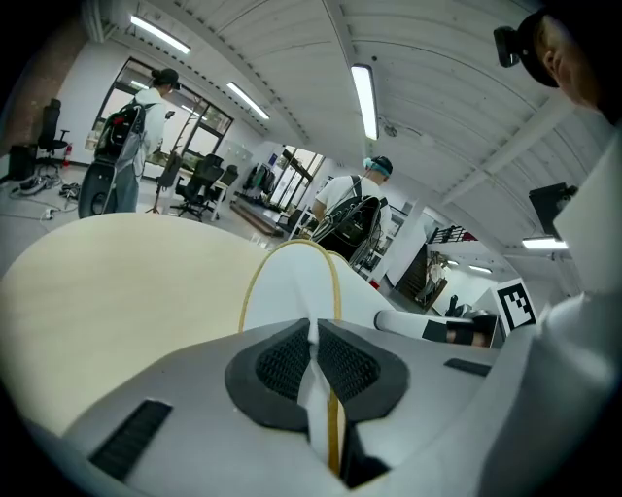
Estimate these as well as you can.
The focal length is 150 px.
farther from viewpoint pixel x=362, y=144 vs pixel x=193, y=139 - pixel x=193, y=139
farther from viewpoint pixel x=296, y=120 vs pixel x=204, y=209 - pixel x=296, y=120
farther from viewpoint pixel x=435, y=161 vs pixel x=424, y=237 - pixel x=424, y=237
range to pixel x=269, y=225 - 385 cm
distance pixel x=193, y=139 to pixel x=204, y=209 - 255 cm
